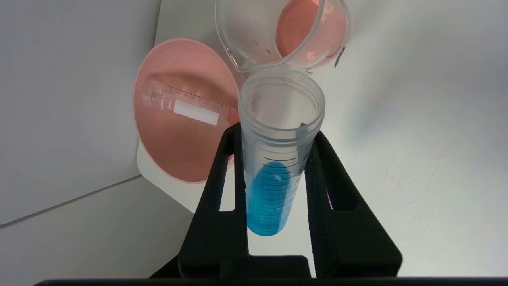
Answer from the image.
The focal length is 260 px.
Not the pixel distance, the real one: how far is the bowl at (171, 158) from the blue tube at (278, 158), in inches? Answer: ~8.9 in
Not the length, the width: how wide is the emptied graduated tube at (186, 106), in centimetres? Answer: ~2.8 cm
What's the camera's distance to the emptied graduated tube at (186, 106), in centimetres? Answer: ~28.1 cm
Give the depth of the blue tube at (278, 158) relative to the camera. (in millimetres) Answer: ~105 mm
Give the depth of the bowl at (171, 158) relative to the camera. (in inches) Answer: ~12.0 in
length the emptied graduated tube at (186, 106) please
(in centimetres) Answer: ~10.2 cm
